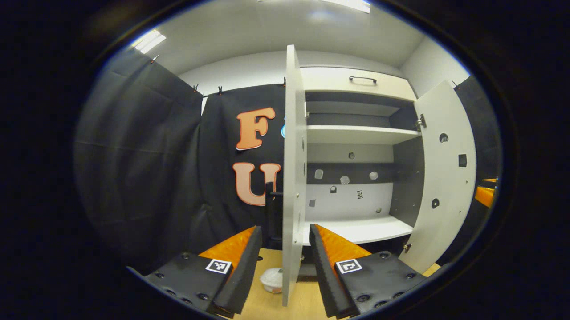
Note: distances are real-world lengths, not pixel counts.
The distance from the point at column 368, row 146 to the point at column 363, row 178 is 8.1 centimeters.
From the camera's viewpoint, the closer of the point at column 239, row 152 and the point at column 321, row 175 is the point at column 321, row 175.
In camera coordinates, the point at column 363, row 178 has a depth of 27.4 centimeters.
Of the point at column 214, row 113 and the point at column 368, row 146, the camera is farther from the point at column 214, row 113.
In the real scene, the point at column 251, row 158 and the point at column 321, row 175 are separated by 20.2 centimeters, point to point.
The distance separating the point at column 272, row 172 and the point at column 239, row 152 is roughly 12.4 centimeters.
